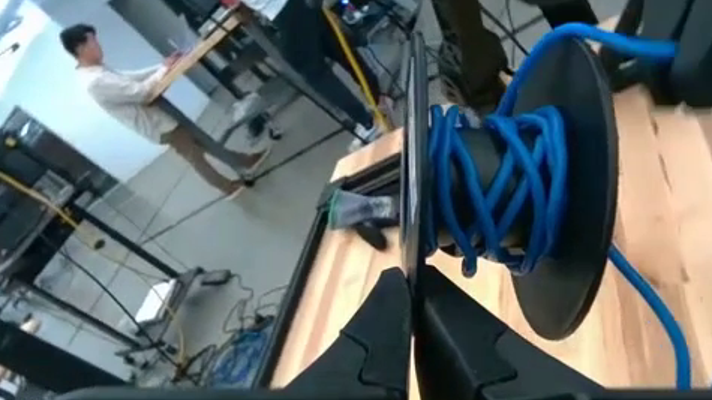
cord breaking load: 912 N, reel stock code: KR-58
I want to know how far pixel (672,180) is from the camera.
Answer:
From the lens, pixel (672,180) is about 18.7 inches away.
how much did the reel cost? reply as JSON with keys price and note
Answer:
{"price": null, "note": "can't tell the price from a photo"}
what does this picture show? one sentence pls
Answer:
A tilted gripper-camera view of a black reel of blue cord over a wooden work surface, with people and equipment in the room behind.
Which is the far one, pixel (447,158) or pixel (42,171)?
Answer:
Comparing how far pixel (447,158) and pixel (42,171) are from the camera, the farther is pixel (42,171).
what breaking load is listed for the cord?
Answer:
912 N
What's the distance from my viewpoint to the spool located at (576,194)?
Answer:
The range from the camera to the spool located at (576,194) is 4.2 inches.
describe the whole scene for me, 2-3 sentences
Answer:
A black gripper is at a black spool wound with blue cord, above a light wooden tabletop. The view is tilted, and behind it is a room with a grey tiled floor, cables and other workstations. A person in a light top and brown trousers stands at a wooden table in the background, and parts of other people are visible too.
